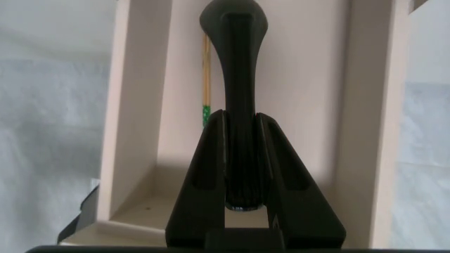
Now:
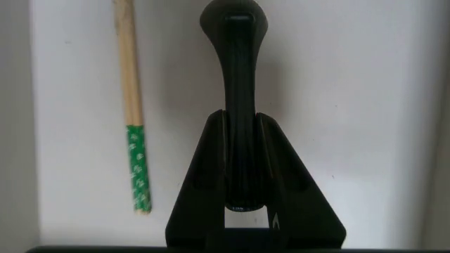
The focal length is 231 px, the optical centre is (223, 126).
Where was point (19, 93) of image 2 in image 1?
[161, 88]
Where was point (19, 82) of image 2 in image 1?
[161, 83]
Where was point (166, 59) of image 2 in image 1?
[221, 76]
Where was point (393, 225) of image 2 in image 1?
[323, 156]
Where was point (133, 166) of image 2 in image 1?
[204, 122]
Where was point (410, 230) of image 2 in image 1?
[331, 159]
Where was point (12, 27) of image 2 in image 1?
[162, 62]
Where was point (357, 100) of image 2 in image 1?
[306, 97]
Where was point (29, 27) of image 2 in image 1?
[166, 61]
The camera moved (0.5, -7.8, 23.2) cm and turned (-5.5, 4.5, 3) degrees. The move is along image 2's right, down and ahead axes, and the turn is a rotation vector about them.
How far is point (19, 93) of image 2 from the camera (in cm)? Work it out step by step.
Match in image 1: (161, 88)
Lens distortion: small
With the camera's turn undone = (161, 88) rotated by (5.5, -4.5, -3) degrees = (137, 67)
Disparity in x = 137 - 19 = 118 px
Pixels from centre = 137 - 223 = -86 px
Depth = (focal length · move right - pixels from centre · move ahead) / disparity = (231 · 0.5 - (-86) · 23.2) / 118 = (115.5 - (-1995.2)) / 118 = 2110.7 / 118 = 17.9 cm
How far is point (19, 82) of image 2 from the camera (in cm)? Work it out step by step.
Match in image 1: (161, 83)
Lens distortion: small
With the camera's turn undone = (161, 83) rotated by (5.5, -4.5, -3) degrees = (137, 62)
Disparity in x = 137 - 19 = 118 px
Pixels from centre = 137 - 223 = -86 px
Depth = (focal length · move right - pixels from centre · move ahead) / disparity = (231 · 0.5 - (-86) · 23.2) / 118 = (115.5 - (-1995.2)) / 118 = 2110.7 / 118 = 17.9 cm
